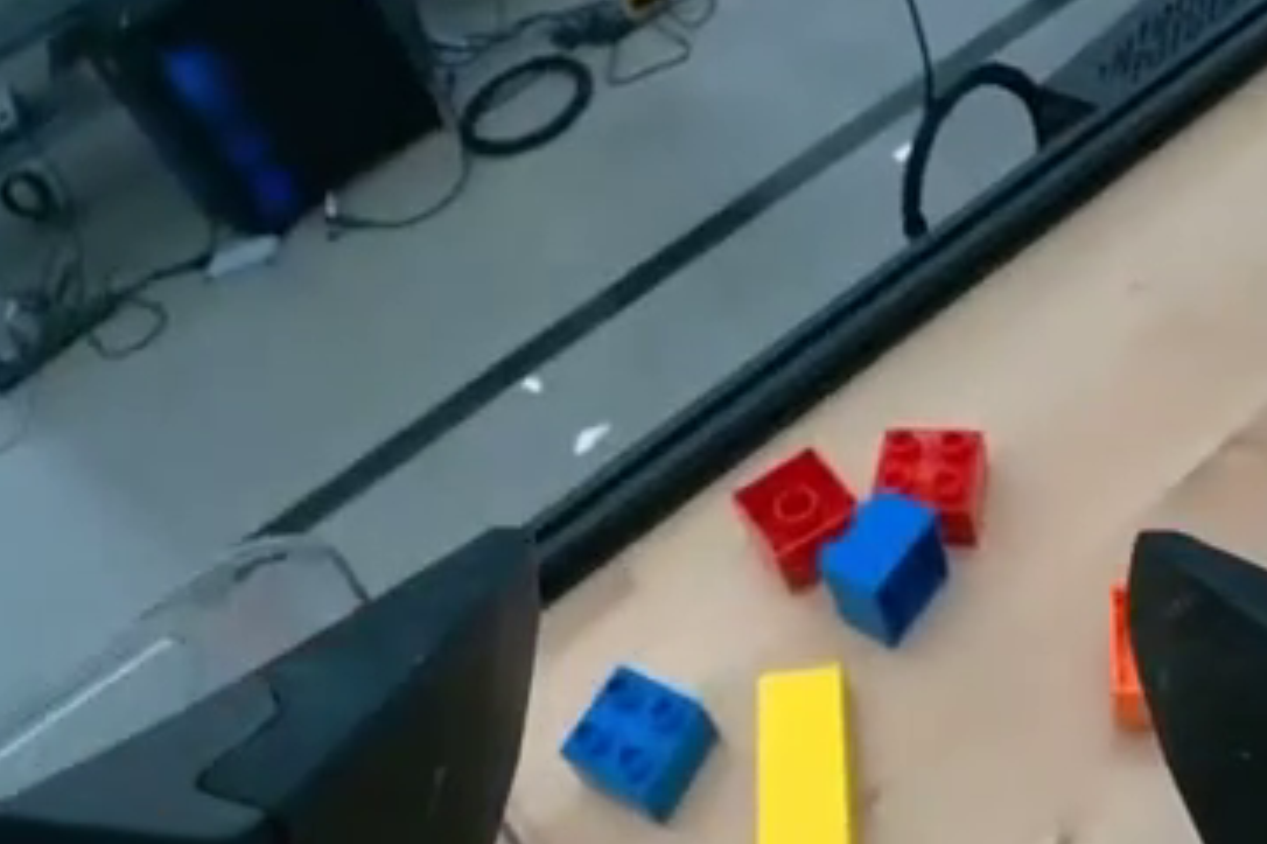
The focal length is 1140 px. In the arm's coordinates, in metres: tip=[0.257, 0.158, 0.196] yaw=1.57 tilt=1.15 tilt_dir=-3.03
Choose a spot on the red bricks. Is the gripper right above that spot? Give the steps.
Red bricks: at (932, 478)
Spot straight below the gripper: below the image
Gap right in the image ≈ 0.008 m
Gap up in the image ≈ 0.165 m
Image right, in the arm's axes = (cos(yaw), sin(yaw)) = (cos(1.57), sin(1.57)) = (0.001, 1.000)
Image up, in the arm's axes = (-sin(yaw), cos(yaw)) = (-1.000, 0.001)
Move = gap right × image right + gap up × image up = 0.008 × (0.001, 1.000) + 0.165 × (-1.000, 0.001) = (-0.165, 0.008) m
New position = tip + move = (0.257, 0.158) + (-0.165, 0.008) = (0.092, 0.166) m
Length of the move = √((-0.165)² + 0.008²) = 0.165 m
Lined up (within 0.02 m)? 0.165 ≥ 0.02, so no
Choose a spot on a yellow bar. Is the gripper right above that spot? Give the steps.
Yellow bar: at (806, 814)
Spot straight below the gripper: below the image
Gap right in the image ≈ -0.039 m
Gap up in the image ≈ 0.071 m
Image right, in the arm's axes = (cos(yaw), sin(yaw)) = (cos(1.57), sin(1.57)) = (0.001, 1.000)
Image up, in the arm's axes = (-sin(yaw), cos(yaw)) = (-1.000, 0.001)
Move = gap right × image right + gap up × image up = -0.039 × (0.001, 1.000) + 0.071 × (-1.000, 0.001) = (-0.071, -0.039) m
New position = tip + move = (0.257, 0.158) + (-0.071, -0.039) = (0.186, 0.119) m
Length of the move = √((-0.071)² + (-0.039)²) = 0.081 m
Lined up (within 0.02 m)? 0.081 ≥ 0.02, so no
